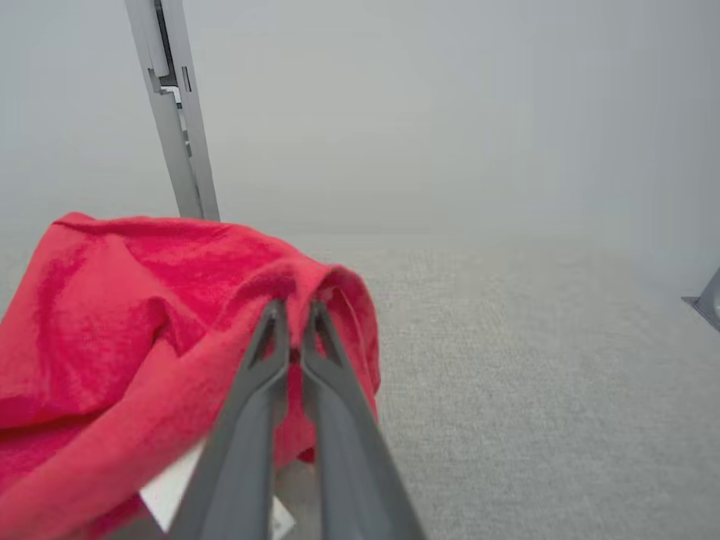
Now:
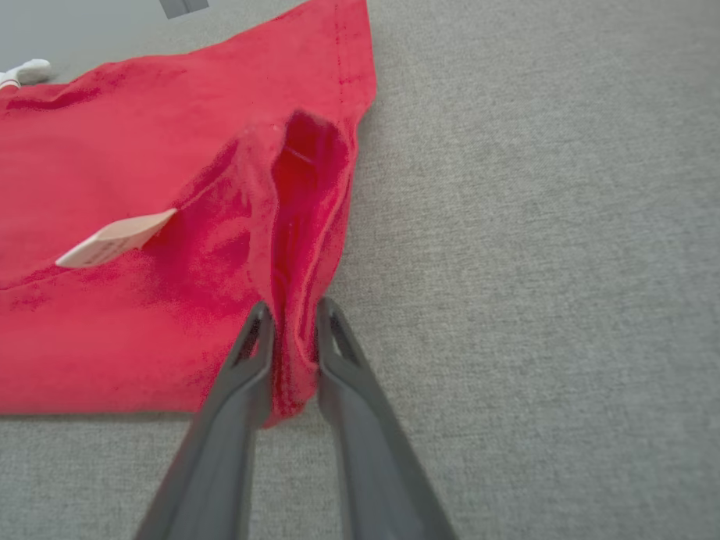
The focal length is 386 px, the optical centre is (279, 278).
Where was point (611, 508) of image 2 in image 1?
out of view
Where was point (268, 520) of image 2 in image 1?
out of view
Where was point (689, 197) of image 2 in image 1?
out of view
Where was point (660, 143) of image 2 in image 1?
out of view
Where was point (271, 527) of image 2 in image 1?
out of view
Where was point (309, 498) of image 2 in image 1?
out of view
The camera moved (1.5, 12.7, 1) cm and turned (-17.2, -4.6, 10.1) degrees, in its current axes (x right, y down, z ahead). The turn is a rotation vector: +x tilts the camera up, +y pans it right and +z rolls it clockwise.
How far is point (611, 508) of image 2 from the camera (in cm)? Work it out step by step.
In image 1: out of view, so can't triangulate
Depth ≈ 9.9 cm
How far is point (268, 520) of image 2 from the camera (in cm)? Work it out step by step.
In image 1: out of view, so can't triangulate
Depth ≈ 11.9 cm
